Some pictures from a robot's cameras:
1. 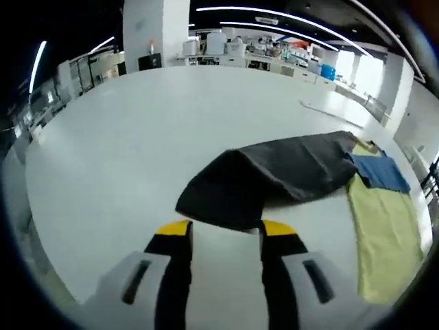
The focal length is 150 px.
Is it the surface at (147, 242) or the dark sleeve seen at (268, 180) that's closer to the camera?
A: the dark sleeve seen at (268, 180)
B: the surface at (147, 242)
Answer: B
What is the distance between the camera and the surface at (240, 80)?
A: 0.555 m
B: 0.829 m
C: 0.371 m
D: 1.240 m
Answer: A
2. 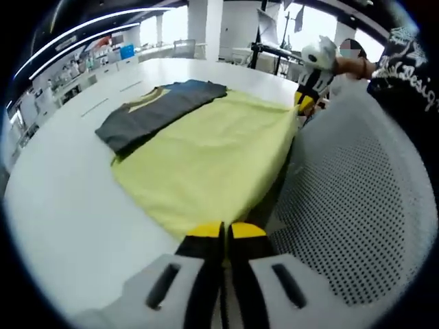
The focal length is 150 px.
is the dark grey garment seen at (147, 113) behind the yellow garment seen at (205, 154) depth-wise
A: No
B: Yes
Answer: B
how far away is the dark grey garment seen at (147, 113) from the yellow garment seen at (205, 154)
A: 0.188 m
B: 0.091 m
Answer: A
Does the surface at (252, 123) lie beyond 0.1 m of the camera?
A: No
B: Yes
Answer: B
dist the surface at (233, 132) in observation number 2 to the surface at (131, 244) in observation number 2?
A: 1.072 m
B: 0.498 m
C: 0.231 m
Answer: C
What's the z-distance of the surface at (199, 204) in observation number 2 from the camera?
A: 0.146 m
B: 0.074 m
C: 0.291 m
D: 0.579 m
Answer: A
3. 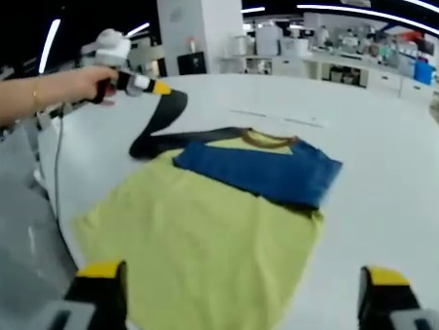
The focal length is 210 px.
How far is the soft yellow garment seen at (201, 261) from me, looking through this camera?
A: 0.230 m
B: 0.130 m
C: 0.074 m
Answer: A
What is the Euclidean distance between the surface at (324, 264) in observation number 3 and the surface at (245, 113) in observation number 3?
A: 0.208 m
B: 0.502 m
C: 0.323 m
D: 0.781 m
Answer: B
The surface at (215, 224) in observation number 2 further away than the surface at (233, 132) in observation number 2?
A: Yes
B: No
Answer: B
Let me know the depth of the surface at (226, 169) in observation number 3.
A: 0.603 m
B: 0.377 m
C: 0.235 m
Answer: B
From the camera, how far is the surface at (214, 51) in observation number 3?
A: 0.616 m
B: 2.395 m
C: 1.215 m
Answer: B
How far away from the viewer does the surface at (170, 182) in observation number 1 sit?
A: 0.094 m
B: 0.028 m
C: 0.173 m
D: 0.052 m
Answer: C
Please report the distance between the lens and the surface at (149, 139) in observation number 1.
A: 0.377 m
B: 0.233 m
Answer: B
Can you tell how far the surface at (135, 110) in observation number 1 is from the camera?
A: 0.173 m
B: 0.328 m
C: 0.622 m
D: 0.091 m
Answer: B
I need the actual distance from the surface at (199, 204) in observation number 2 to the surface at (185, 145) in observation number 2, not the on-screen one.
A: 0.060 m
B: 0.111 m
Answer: B
